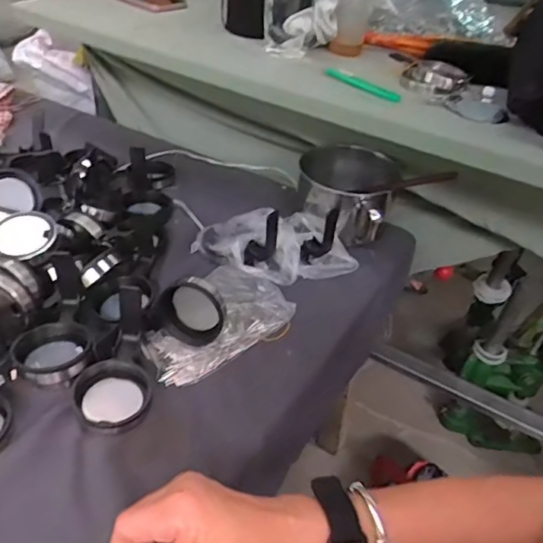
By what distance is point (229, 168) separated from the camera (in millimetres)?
848

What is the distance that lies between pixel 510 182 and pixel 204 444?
0.434 m

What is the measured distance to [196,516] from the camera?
13.25 inches

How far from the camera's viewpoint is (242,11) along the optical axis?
772 mm

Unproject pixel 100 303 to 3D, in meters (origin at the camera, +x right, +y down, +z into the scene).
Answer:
(-0.188, 0.035, 0.586)

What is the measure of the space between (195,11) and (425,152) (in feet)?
1.466

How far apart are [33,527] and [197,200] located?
51.1 cm

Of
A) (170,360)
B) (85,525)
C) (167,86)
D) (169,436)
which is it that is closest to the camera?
(85,525)

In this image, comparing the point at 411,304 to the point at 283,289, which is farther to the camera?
the point at 411,304

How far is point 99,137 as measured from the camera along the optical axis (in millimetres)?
948

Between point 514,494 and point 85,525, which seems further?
point 85,525

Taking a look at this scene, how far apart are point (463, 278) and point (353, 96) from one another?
2.190ft

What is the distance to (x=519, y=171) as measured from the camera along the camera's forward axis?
1.864 ft

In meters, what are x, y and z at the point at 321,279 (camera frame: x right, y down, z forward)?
(0.060, 0.010, 0.638)

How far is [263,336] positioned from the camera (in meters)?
0.586

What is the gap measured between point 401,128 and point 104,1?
581 mm

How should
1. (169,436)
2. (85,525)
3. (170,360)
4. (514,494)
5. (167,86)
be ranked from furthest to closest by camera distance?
(167,86), (170,360), (169,436), (85,525), (514,494)

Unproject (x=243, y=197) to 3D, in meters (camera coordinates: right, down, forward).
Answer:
(-0.043, -0.114, 0.816)

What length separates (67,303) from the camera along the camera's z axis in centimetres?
57.3

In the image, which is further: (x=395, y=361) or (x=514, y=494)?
(x=395, y=361)

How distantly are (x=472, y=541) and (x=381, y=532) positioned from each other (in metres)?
0.064

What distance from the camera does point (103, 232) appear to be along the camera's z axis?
624mm

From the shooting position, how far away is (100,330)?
0.582 meters
